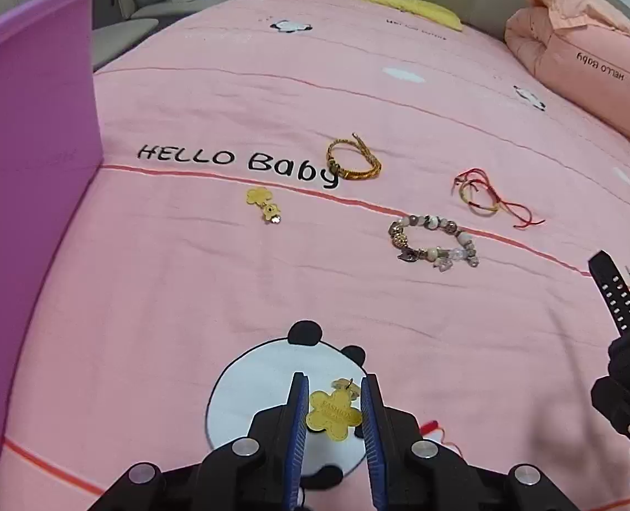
**Could you work out the distance between the spot at pixel 265,62 and the spot at pixel 456,325? (Unit: inches)**
About 18 inches.

**So which is further, the spot at pixel 456,325 or the spot at pixel 265,62?**
Probably the spot at pixel 265,62.

**Which has the larger distance to the camera, the spot at pixel 229,164 or the spot at pixel 507,361?**
That's the spot at pixel 229,164.

**From the camera's point of view, is the spot at pixel 546,431 more than 20 inches away?**
no

**Camera-to-spot at pixel 587,457 range? (Unit: inches)**
That's 6 inches.

**How much is the distance from the spot at pixel 229,164 to the spot at pixel 407,341? (Unit: inches)**
About 8 inches.

**Need depth of the spot at pixel 407,341 from the camera. (Unit: inches)**
Roughly 8 inches from the viewpoint.

**I'm wondering how far the spot at pixel 587,457 is from the spot at pixel 546,431. (Unit: inches)**
2 inches

